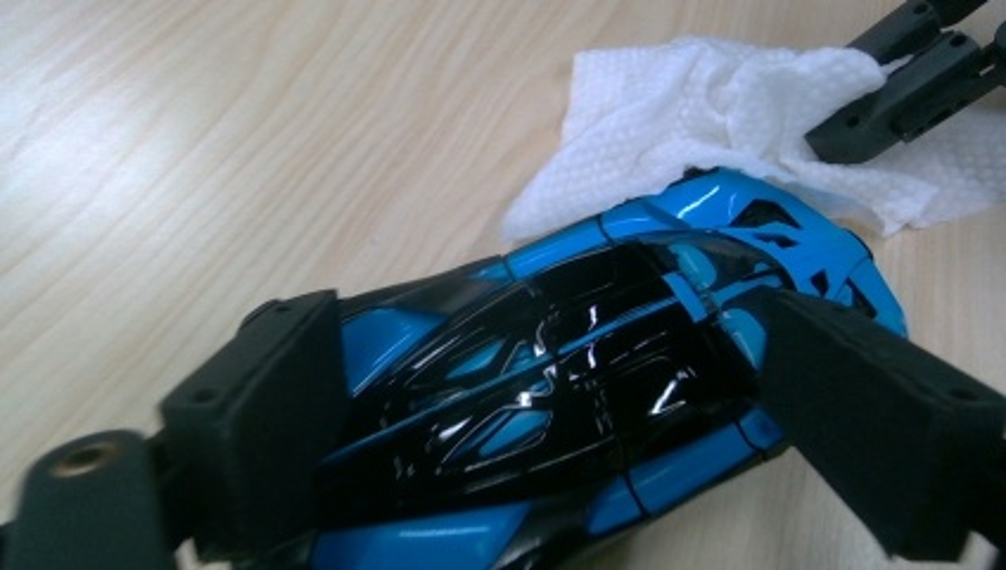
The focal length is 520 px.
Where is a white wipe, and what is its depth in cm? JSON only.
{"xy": [701, 100], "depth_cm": 16.1}
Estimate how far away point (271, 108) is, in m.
0.176
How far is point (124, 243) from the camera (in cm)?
14.8
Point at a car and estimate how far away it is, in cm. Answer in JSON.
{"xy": [554, 364], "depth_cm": 8.7}
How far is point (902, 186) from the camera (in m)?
0.155
